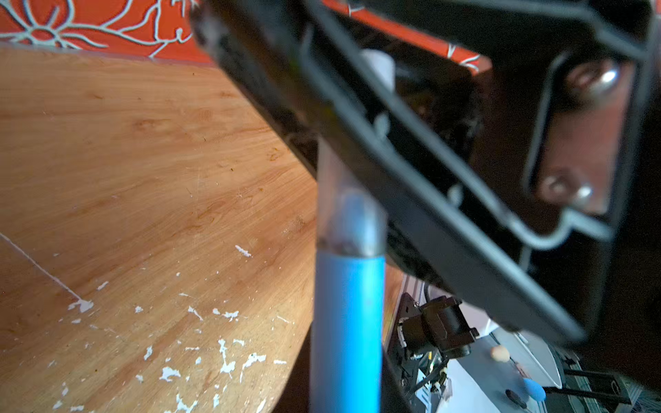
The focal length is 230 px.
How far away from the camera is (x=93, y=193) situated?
0.953ft

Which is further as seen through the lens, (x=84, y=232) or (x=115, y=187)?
(x=115, y=187)

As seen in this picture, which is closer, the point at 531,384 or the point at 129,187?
the point at 129,187

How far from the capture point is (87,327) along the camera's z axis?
0.228 meters

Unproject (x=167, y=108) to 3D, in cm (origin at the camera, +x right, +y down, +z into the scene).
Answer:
(-31.7, -15.9, 43.6)

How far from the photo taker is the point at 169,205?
339 mm

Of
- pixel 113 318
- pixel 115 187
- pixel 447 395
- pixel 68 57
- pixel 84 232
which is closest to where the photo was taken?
pixel 113 318

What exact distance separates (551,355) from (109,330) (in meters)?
1.143

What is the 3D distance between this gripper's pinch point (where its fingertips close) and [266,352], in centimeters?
27.5

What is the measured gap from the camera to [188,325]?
10.85 inches

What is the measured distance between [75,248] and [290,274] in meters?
0.262

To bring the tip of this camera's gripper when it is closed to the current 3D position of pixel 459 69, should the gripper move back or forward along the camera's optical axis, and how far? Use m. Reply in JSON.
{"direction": "back", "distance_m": 0.018}

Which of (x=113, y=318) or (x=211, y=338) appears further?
(x=211, y=338)

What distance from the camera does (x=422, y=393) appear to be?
430 millimetres

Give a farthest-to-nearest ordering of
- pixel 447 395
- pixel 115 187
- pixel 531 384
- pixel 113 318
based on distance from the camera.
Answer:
pixel 531 384, pixel 447 395, pixel 115 187, pixel 113 318

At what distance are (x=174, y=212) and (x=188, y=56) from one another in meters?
0.427

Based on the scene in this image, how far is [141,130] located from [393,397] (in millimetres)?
483

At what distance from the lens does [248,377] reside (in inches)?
11.16

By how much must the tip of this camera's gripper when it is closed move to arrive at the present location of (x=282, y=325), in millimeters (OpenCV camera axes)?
(-78, 125, 251)

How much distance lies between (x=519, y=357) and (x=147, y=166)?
1027mm

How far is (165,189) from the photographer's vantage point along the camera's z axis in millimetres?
349

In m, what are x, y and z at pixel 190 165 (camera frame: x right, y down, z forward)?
(-0.250, -0.053, 0.397)

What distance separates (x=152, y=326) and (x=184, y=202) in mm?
164

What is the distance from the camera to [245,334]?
30.7cm

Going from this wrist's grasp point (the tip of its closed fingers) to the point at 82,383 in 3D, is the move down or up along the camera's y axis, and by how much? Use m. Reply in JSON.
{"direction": "down", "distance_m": 0.104}

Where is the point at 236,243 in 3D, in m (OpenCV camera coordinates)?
(-0.159, 0.068, 0.371)

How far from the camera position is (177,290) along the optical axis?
0.945ft
